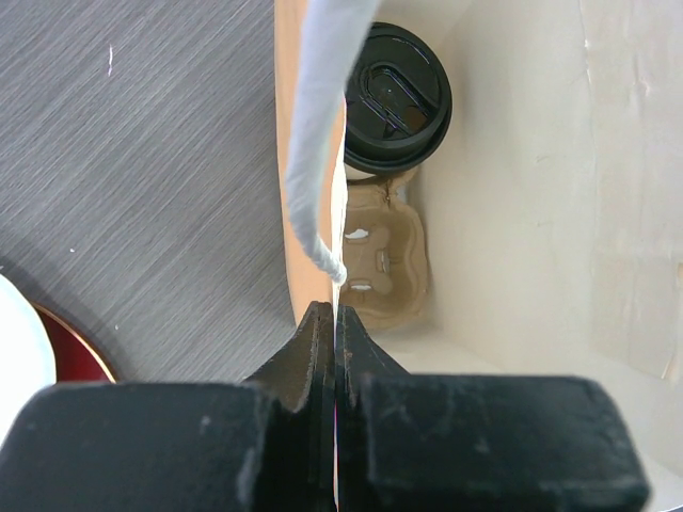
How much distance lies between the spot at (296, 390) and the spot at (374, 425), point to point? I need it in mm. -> 42 mm
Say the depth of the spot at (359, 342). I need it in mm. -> 102 mm
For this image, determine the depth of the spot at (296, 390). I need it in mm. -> 72 mm
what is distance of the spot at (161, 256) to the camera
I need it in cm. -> 35.1 cm
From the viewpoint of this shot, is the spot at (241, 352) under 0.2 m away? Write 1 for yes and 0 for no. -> 0
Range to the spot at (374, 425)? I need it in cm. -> 3.3 cm
